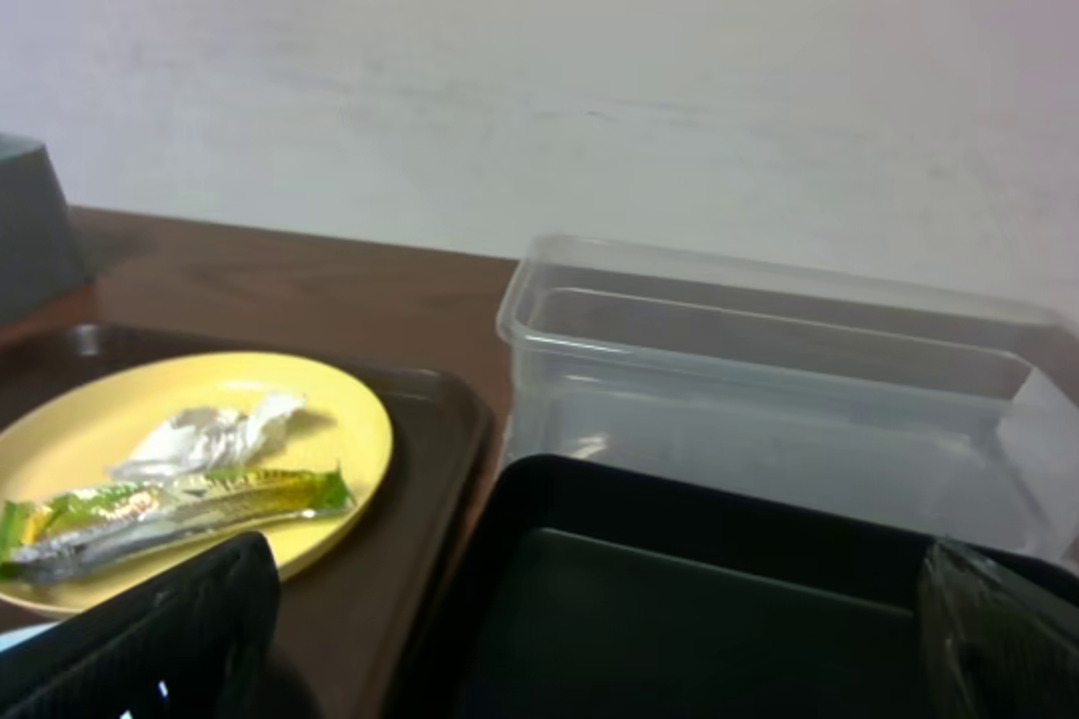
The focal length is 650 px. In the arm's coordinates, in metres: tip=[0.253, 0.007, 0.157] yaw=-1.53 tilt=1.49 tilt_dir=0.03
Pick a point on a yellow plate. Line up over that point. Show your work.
Yellow plate: pixel (48, 456)
Spot straight below the gripper: below the image
Error right in the image ≈ -0.259 m
Error up in the image ≈ 0.188 m
Image right, in the arm's axes = (cos(yaw), sin(yaw)) = (cos(-1.53), sin(-1.53)) = (0.041, -0.999)
Image up, in the arm's axes = (-sin(yaw), cos(yaw)) = (0.999, 0.041)
Move = error right × image right + error up × image up = -0.259 × (0.041, -0.999) + 0.188 × (0.999, 0.041) = (0.177, 0.266) m
Target = tip + move = (0.253, 0.007) + (0.177, 0.266) = (0.430, 0.273) m
Length of the move = √(0.177² + 0.266²) = 0.320 m
Already lined up (within 0.02 m)? 0.320 ≥ 0.02, so no
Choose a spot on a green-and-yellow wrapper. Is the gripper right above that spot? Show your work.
Green-and-yellow wrapper: pixel (66, 536)
Spot straight below the gripper: below the image
Error right in the image ≈ -0.203 m
Error up in the image ≈ 0.125 m
Image right, in the arm's axes = (cos(yaw), sin(yaw)) = (cos(-1.53), sin(-1.53)) = (0.041, -0.999)
Image up, in the arm's axes = (-sin(yaw), cos(yaw)) = (0.999, 0.041)
Move = error right × image right + error up × image up = -0.203 × (0.041, -0.999) + 0.125 × (0.999, 0.041) = (0.117, 0.208) m
Target = tip + move = (0.253, 0.007) + (0.117, 0.208) = (0.370, 0.215) m
Length of the move = √(0.117² + 0.208²) = 0.239 m
Lined up (within 0.02 m)? 0.239 ≥ 0.02, so no
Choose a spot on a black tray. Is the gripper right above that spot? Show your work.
Black tray: pixel (658, 598)
Spot straight below the gripper: below the image
Error right in the image ≈ 0.044 m
Error up in the image ≈ 0.141 m
Image right, in the arm's axes = (cos(yaw), sin(yaw)) = (cos(-1.53), sin(-1.53)) = (0.041, -0.999)
Image up, in the arm's axes = (-sin(yaw), cos(yaw)) = (0.999, 0.041)
Move = error right × image right + error up × image up = 0.044 × (0.041, -0.999) + 0.141 × (0.999, 0.041) = (0.143, -0.038) m
Target = tip + move = (0.253, 0.007) + (0.143, -0.038) = (0.396, -0.031) m
Length of the move = √(0.143² + (-0.038)²) = 0.148 m
Lined up (within 0.02 m)? 0.148 ≥ 0.02, so no
